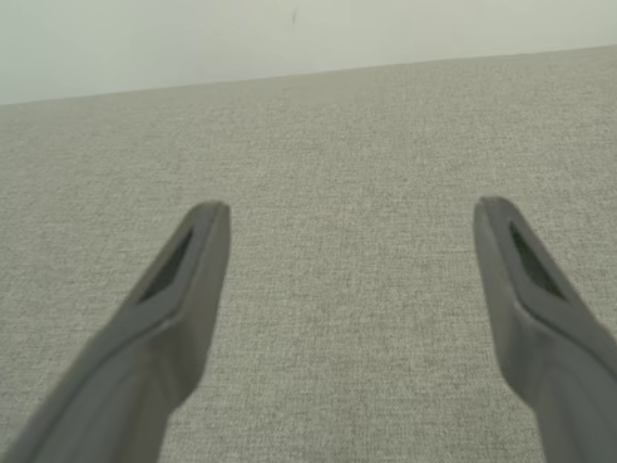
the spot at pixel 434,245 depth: 259 mm.
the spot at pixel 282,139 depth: 361 mm.
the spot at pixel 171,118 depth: 422 mm.
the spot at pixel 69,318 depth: 268 mm.
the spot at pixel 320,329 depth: 236 mm.
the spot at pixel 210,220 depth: 105 mm.
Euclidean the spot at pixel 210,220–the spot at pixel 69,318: 186 mm.
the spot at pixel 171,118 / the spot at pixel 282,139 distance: 101 mm.
